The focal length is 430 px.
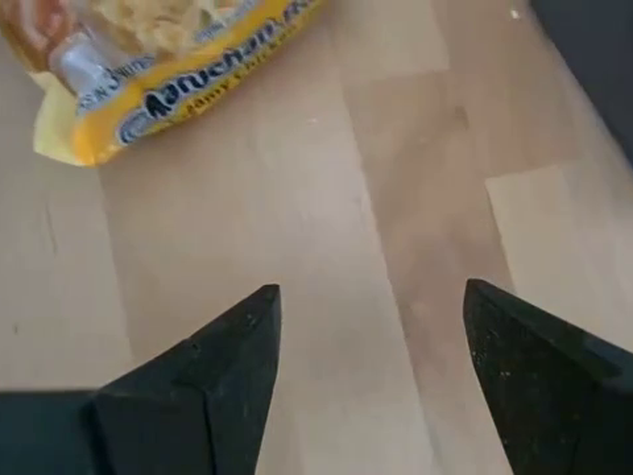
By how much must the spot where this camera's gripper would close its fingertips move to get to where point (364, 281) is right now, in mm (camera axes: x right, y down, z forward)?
(4, -3, 47)

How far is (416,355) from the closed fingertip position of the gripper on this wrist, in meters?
0.055

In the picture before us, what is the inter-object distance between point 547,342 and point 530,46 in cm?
15.5

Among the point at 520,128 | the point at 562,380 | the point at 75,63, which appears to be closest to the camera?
the point at 562,380

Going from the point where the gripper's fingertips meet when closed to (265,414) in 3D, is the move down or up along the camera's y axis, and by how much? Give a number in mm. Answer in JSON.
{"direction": "down", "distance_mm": 20}

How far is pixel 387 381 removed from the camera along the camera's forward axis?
151 mm

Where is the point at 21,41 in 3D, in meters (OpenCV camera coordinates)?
(-0.081, -0.054, 0.119)

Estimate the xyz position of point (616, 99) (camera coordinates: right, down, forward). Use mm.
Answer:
(118, -54, 165)

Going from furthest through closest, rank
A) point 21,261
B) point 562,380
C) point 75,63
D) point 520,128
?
point 520,128 > point 21,261 > point 75,63 > point 562,380

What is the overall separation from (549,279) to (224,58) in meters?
0.143

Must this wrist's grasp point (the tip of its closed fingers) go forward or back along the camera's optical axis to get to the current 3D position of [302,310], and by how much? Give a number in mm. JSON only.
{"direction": "forward", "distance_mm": 42}

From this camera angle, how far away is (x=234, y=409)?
0.071m

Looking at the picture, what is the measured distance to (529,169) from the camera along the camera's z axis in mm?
171

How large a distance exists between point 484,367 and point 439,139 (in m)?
0.102

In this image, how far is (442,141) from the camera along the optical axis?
16.8 centimetres

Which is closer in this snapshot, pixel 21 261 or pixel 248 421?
pixel 248 421

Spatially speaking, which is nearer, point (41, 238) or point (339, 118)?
point (41, 238)

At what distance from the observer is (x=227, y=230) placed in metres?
0.152

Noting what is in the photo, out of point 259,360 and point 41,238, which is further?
point 41,238

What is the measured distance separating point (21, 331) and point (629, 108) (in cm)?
23.0

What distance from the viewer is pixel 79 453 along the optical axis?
0.120ft

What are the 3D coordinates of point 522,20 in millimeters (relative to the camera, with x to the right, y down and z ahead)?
(89, -94, 182)

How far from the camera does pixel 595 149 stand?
17.7cm

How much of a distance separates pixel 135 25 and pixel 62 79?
0.081 ft

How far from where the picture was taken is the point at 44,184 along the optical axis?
5.79 inches

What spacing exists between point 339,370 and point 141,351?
66 millimetres

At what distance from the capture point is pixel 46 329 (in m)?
0.140
